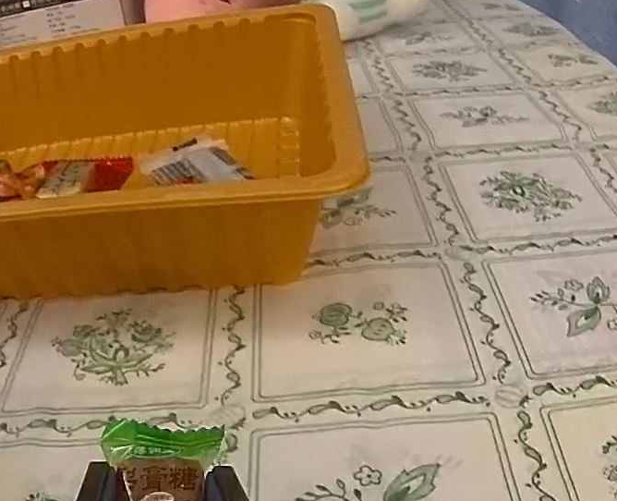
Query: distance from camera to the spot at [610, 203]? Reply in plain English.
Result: In camera coordinates, the spot at [610, 203] has a depth of 33.6 cm.
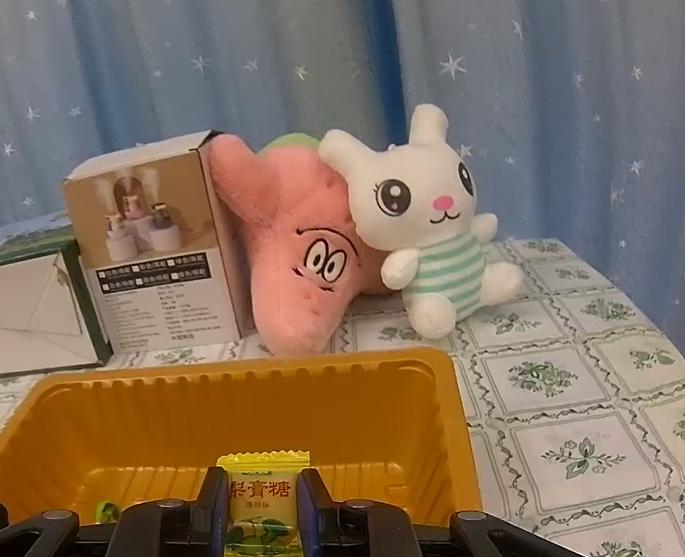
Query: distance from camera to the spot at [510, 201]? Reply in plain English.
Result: In camera coordinates, the spot at [510, 201] has a depth of 61.5 cm.
